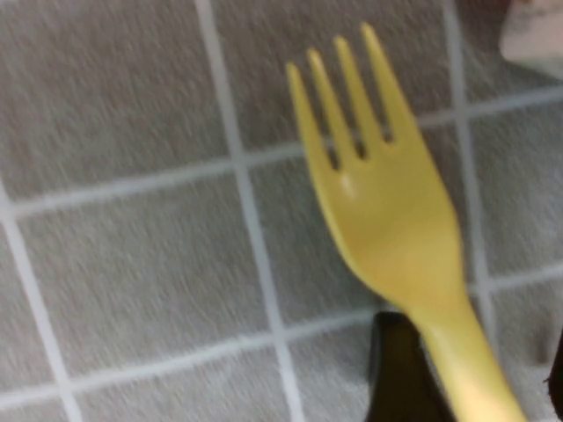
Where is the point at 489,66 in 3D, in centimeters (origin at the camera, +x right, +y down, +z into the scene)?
(5.2, -3.7, 13.1)

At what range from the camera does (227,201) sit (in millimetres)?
131

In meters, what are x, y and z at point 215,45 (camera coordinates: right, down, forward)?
(-0.014, -0.040, 0.123)

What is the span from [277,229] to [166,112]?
1.53 inches

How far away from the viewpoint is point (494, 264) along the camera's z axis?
140 mm

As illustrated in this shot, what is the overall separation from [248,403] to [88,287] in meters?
0.051

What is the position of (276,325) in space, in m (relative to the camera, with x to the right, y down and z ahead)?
(0.000, 0.028, 0.137)

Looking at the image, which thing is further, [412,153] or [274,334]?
[274,334]

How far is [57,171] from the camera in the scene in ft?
0.406

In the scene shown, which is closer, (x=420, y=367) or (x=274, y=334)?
(x=420, y=367)

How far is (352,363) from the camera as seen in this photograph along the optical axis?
14.0 cm

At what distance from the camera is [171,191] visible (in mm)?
128

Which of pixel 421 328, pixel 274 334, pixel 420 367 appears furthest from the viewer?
pixel 274 334

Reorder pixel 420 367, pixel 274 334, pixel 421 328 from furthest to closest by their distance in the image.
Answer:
pixel 274 334
pixel 421 328
pixel 420 367

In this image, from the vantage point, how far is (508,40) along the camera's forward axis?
127mm

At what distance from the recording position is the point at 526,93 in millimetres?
133

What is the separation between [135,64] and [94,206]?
0.112ft

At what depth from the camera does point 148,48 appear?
4.79 inches

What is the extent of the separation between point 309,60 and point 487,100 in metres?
0.046

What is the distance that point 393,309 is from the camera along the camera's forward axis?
0.137 m

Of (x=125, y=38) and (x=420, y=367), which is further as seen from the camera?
(x=125, y=38)

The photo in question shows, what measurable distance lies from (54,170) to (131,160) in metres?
0.017
